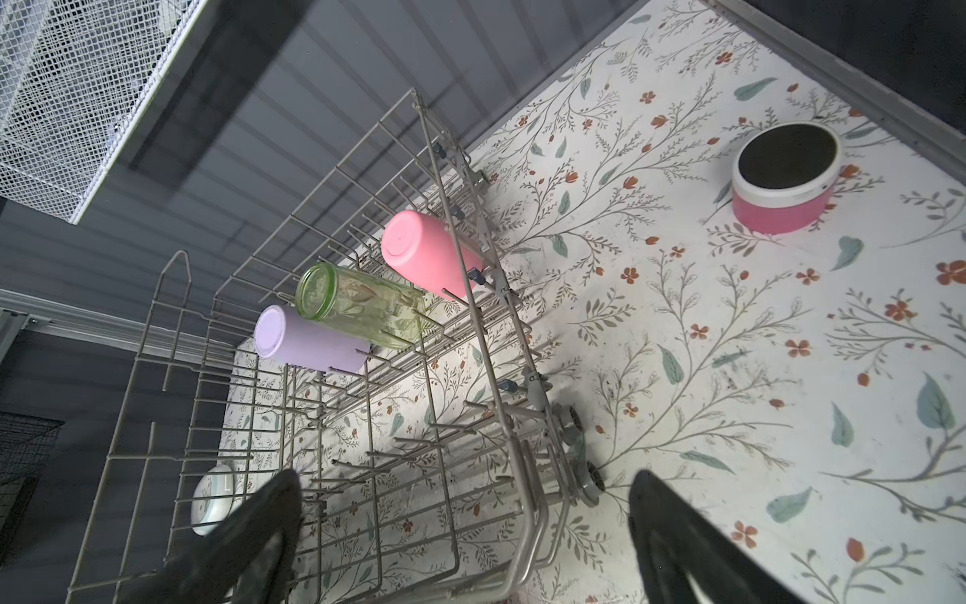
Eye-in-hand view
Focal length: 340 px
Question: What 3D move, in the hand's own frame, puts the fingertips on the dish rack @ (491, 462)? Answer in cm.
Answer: Right by 3.1 centimetres; down by 23.4 centimetres; forward by 19.2 centimetres.

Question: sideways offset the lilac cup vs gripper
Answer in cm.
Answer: Left by 20.1 centimetres.

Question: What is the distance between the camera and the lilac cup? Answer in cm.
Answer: 40.5 centimetres.

